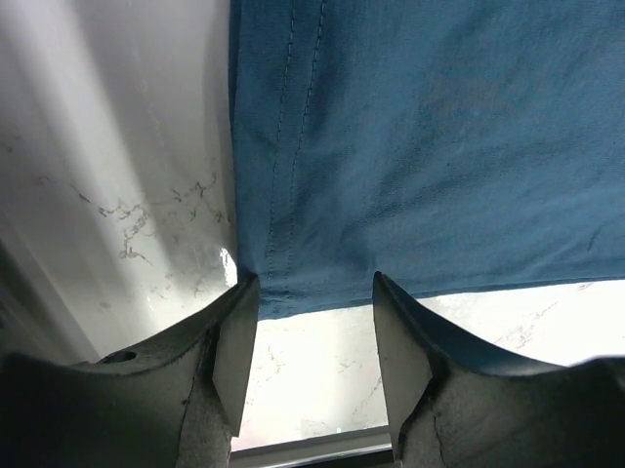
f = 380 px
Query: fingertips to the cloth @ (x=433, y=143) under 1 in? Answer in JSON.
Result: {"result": false}
